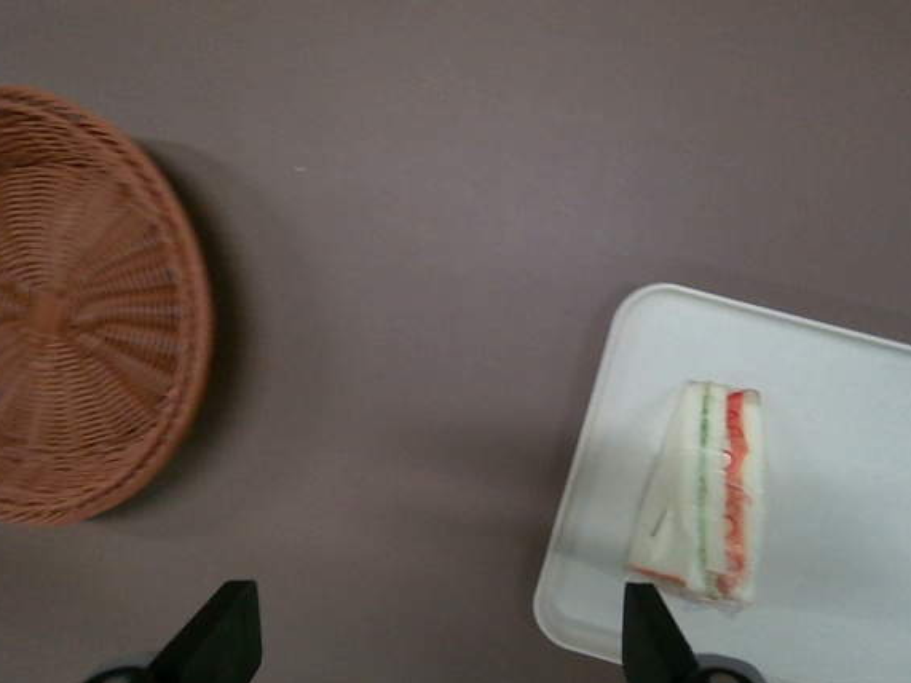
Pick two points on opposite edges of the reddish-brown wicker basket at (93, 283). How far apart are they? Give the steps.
Real size ≈ 25.8 cm
Edge pixels: (94, 117), (94, 513)
Size in the image = 513 - 117 = 396 px
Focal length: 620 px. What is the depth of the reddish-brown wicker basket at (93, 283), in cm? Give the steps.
Depth = focal length * real size / size in the image = 620 * 25.8 / 396 = 40.4 cm
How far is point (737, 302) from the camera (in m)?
0.40
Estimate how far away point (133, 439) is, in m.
0.46
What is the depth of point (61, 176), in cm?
43.9
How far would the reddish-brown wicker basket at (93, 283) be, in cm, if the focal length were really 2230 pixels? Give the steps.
Depth = focal length * real size / size in the image = 2230 * 25.8 / 396 = 145.3 cm
